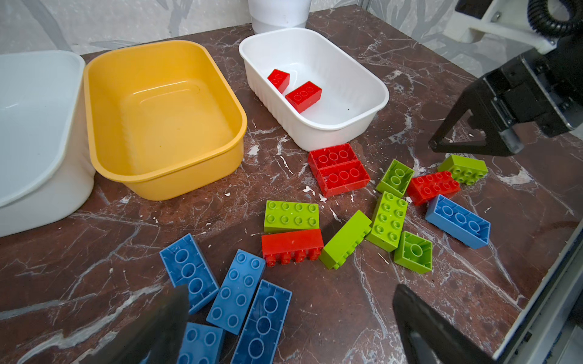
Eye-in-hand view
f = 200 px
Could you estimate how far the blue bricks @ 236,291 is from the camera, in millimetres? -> 196 millimetres
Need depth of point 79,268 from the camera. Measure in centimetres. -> 21.1 centimetres
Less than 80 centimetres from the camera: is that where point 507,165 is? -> yep
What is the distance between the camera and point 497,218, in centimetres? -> 28.5 centimetres
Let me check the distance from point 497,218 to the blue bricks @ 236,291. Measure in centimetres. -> 35.5 centimetres
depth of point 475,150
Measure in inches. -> 8.0 inches
